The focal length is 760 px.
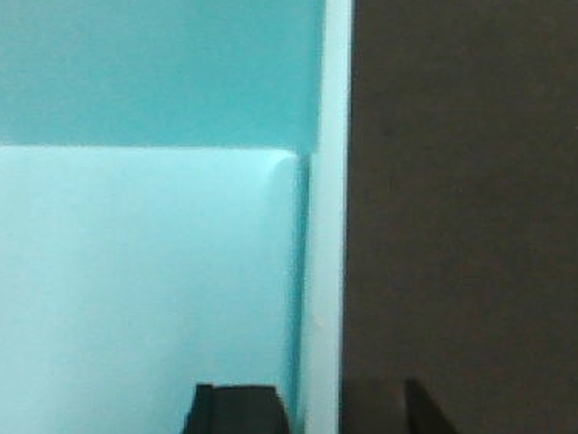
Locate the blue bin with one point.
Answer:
(39,314)

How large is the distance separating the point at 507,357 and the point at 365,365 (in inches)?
3.71

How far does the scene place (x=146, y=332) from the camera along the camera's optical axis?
216 mm

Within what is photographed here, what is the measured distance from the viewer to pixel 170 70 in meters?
0.240

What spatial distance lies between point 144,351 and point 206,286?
1.02 inches

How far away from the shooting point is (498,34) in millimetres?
653

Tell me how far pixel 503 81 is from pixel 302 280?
422mm

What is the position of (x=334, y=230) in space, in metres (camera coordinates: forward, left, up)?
(0.123, -0.007, -0.002)

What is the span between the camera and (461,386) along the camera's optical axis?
1.492 feet

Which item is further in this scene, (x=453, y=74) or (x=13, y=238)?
(x=453, y=74)

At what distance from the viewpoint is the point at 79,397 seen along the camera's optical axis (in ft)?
0.695

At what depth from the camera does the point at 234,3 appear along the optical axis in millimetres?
209

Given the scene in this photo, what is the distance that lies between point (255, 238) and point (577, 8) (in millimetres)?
536

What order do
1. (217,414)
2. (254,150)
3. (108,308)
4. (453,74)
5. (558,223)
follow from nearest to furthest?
(217,414), (108,308), (254,150), (558,223), (453,74)

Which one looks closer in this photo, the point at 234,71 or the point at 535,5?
the point at 234,71

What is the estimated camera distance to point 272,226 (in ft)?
0.825

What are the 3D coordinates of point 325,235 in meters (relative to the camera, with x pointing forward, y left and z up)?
(0.123, -0.006, -0.003)

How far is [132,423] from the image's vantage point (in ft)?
0.703
